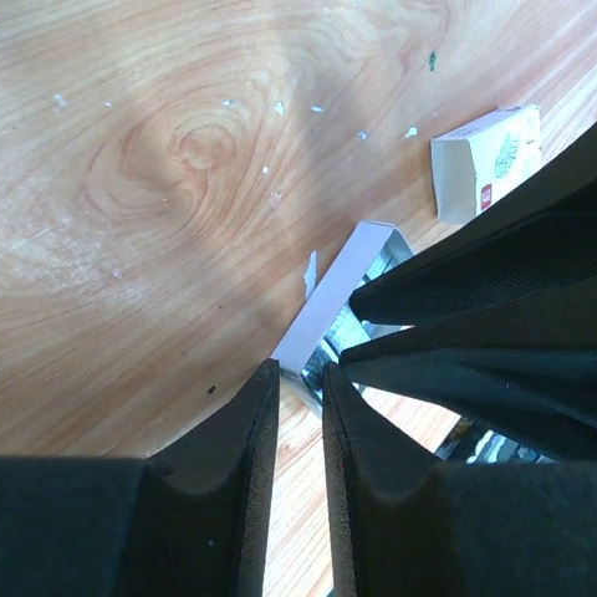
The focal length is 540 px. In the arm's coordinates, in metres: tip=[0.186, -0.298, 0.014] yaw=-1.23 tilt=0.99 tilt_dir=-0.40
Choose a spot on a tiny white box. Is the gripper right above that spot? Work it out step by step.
Tiny white box: at (486, 154)
Going straight down, the gripper lands at: (297, 370)
Gap right in the picture ≈ 0.082 m
Gap up in the picture ≈ 0.062 m
Picture right, in the arm's axes = (cos(yaw), sin(yaw)) = (cos(-1.23), sin(-1.23)) = (0.334, -0.942)
Picture up, in the arm's axes = (-sin(yaw), cos(yaw)) = (0.942, 0.334)
Move = gap right × picture right + gap up × picture up = 0.082 × (0.334, -0.942) + 0.062 × (0.942, 0.334) = (0.086, -0.057) m
Target = tip + move = (0.186, -0.298) + (0.086, -0.057) = (0.272, -0.355) m
Distance to move = √(0.086² + (-0.057)²) = 0.103 m
Lined up (within 0.02 m)? 0.103 ≥ 0.02, so no
